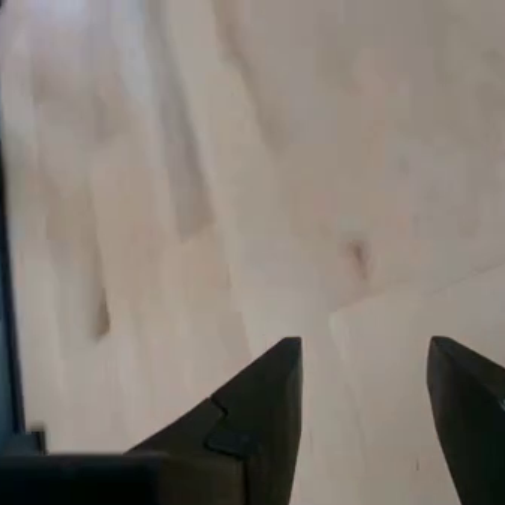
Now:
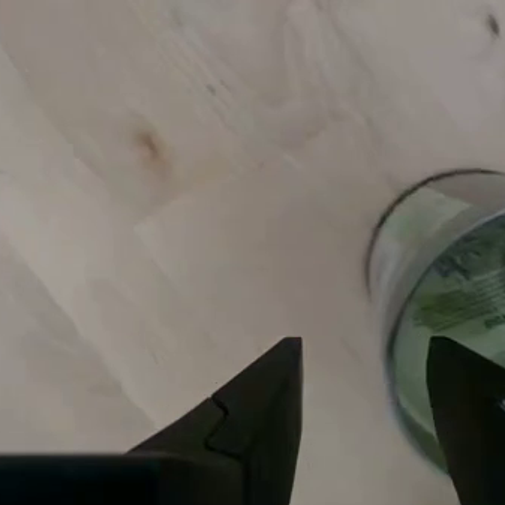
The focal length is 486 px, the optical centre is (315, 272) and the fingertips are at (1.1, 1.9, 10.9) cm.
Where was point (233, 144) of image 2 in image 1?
[428, 264]
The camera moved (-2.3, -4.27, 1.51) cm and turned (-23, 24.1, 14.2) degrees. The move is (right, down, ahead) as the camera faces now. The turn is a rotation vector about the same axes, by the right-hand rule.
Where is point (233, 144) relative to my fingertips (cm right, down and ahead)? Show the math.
Same point in image 1: (428, 264)
Lens distortion: small
Without the rotation = (428, 264) rotated by (23, -24.1, -14.2) degrees = (188, 52)
Disparity in y = 52 - 144 = -92 px
Pixels from centre = 52 - 272 = -220 px
Depth = (focal length * move down - pixels from centre * move ahead) / disparity = (486 * (-4.27) - (-220) * 1.51) / (-92) = (-2075.22 - (-332.2)) / (-92) = -1743.02 / (-92) = 18.9 cm
Right of the camera = (x - centre x) * depth / focal length = (233 - 315) * 18.9 / 486 = -3.2 cm
Down from the camera = (y - centre y) * depth / focal length = (144 - 272) * 18.9 / 486 = -5.0 cm
Offset = (right, down, depth) - fingertips = (-3.2, -5.0, 18.9) - (1.1, 1.9, 10.9) = (-4.3, -6.9, 8.0) cm
Between the fingers? no
